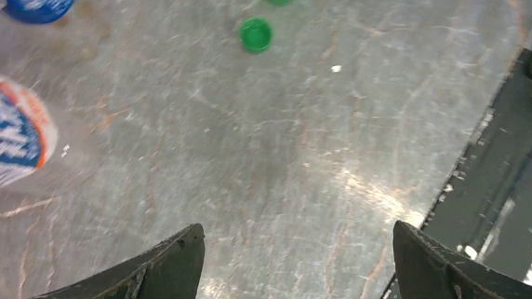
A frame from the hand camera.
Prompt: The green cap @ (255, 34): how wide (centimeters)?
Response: 3.0 cm

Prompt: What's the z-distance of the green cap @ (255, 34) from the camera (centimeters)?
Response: 34.2 cm

